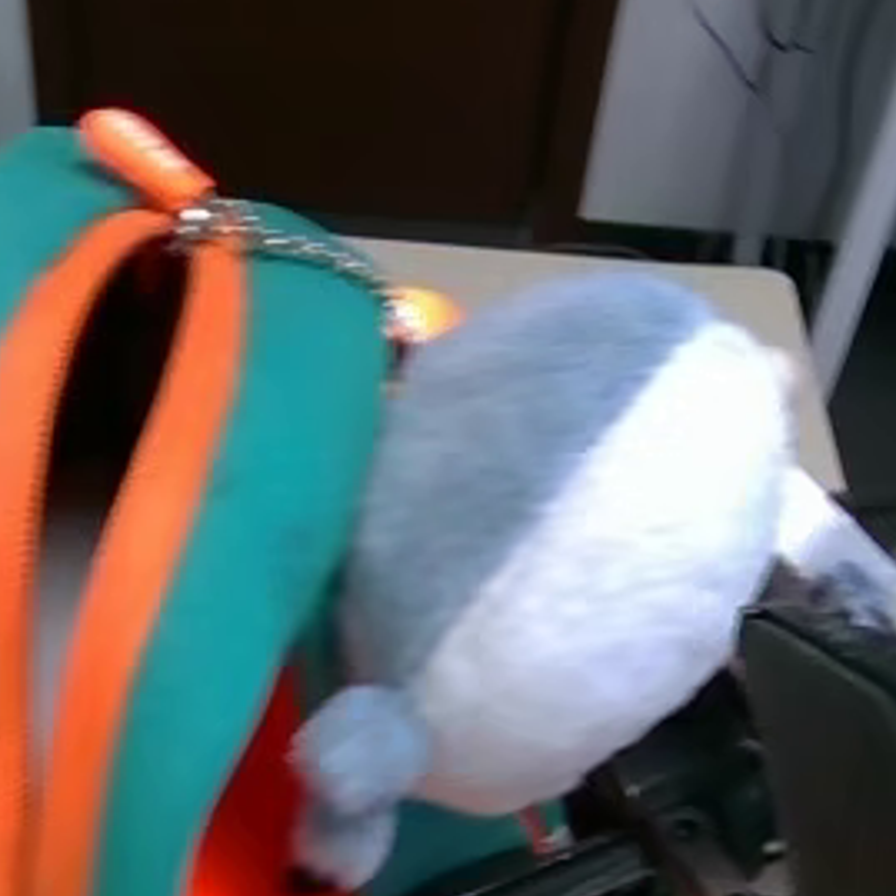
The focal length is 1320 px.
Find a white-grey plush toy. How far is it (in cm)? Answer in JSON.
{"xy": [567, 531], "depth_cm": 18.8}
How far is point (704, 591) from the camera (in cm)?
19.7
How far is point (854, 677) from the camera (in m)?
0.102
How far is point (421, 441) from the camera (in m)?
0.205
